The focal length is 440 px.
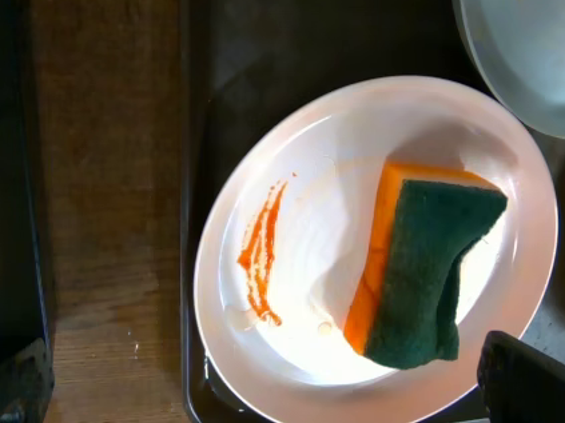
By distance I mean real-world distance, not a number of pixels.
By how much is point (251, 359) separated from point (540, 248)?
164 mm

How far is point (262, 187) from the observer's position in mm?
197

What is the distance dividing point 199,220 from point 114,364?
8.6 centimetres

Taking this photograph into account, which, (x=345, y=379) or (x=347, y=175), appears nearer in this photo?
(x=347, y=175)

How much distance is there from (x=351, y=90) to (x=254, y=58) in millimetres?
45

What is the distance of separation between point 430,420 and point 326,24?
236mm

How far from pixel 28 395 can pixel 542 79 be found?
251 mm

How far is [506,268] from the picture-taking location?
0.25 m

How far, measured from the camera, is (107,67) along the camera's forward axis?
174 millimetres

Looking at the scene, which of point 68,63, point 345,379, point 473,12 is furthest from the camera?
point 345,379

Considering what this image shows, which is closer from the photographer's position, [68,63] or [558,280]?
[68,63]

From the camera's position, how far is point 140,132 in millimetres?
185

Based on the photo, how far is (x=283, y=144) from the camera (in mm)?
184

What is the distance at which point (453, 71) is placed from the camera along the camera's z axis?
0.21 metres

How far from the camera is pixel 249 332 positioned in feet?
0.73

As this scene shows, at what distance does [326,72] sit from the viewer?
196 mm

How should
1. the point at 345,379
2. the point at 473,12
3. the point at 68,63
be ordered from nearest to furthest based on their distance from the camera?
1. the point at 68,63
2. the point at 473,12
3. the point at 345,379

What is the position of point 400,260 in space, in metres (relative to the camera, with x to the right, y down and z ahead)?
(0.054, 0.023, 0.203)

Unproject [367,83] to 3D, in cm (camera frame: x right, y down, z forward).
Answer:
(3.5, -5.3, 17.9)

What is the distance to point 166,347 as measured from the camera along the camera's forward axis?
21.6 cm

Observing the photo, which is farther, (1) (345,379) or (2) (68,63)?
(1) (345,379)

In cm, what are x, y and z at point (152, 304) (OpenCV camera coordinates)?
(-6.3, 4.5, 20.8)

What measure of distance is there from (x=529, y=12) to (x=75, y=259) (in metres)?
0.24
